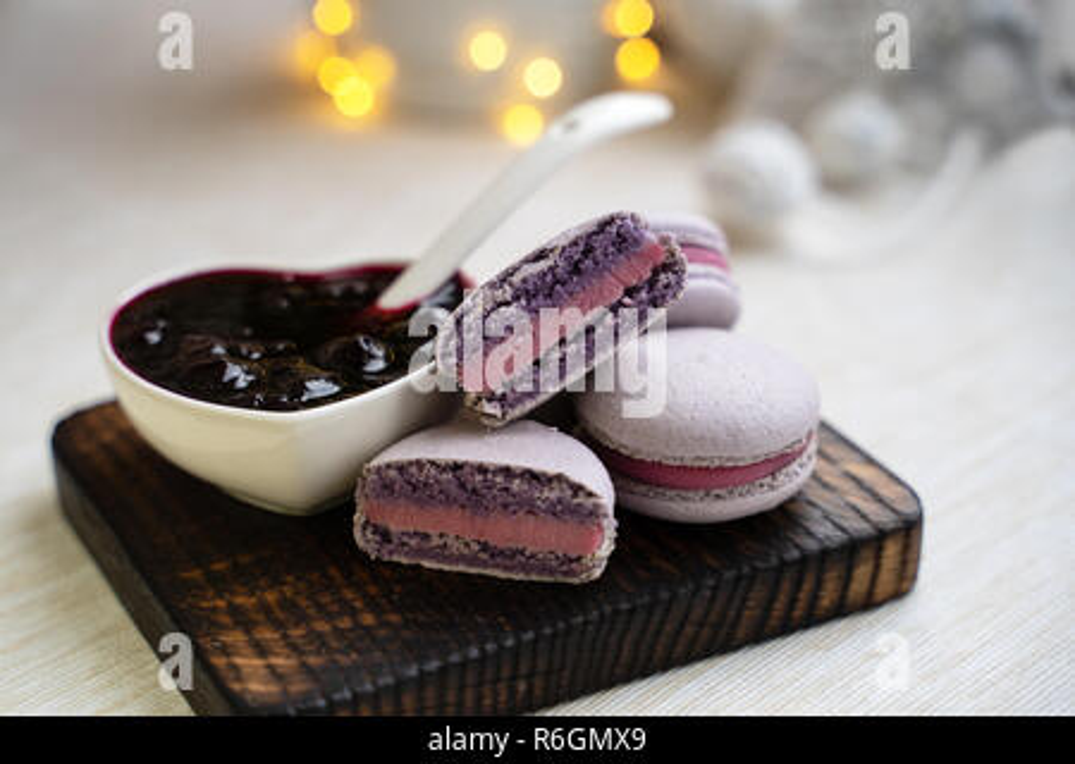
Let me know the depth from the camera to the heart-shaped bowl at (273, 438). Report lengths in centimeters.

38.2

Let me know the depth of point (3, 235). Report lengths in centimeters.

56.8

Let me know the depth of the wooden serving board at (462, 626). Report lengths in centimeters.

37.4

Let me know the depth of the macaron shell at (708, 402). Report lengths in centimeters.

39.1

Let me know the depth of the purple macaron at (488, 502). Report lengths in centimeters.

37.9

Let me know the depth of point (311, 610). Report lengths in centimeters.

37.9

